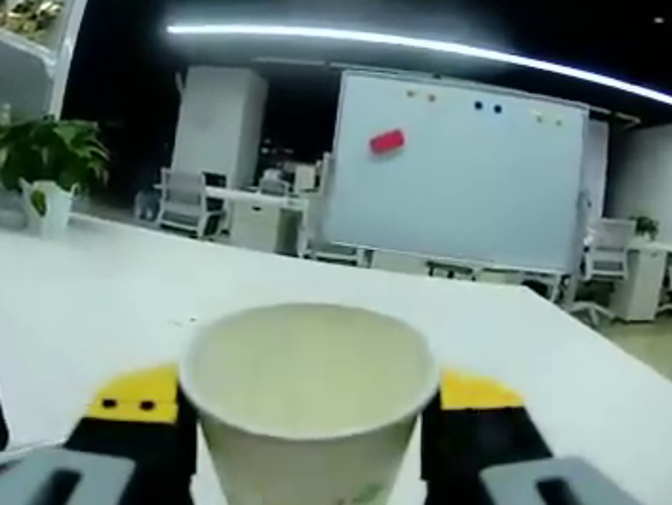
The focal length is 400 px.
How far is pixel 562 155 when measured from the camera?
1170 millimetres

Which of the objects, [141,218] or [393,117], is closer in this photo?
[393,117]

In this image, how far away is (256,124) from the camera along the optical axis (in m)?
5.328

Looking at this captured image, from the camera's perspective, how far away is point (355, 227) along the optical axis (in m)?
1.310

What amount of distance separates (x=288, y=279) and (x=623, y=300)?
3.572 meters

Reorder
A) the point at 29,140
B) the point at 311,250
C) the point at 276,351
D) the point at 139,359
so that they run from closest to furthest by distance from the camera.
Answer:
1. the point at 276,351
2. the point at 139,359
3. the point at 29,140
4. the point at 311,250

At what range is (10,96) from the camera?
0.970 metres

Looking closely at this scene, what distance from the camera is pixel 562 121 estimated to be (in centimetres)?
115.4

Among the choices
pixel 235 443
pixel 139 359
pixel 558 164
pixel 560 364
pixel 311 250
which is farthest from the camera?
pixel 311 250

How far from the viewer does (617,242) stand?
288.3 cm

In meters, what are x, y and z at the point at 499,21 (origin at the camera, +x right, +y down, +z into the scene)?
(1.478, -1.928, 2.867)

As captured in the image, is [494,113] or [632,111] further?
[632,111]

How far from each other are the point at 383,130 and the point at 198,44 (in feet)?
14.338

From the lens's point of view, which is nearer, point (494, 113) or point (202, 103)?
point (494, 113)

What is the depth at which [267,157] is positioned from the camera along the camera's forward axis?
5.530 meters

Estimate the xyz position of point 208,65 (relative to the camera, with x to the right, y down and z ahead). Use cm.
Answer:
(-175.4, -252.1, 487.3)

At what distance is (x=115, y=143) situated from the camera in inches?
163.83

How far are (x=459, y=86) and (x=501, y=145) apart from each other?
0.240 meters

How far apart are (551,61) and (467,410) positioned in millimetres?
4334

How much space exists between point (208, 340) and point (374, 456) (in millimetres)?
56

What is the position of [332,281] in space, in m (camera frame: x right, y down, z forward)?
(-0.008, 0.066, 0.924)

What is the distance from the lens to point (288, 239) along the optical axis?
11.165 feet

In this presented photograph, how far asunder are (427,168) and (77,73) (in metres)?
4.022
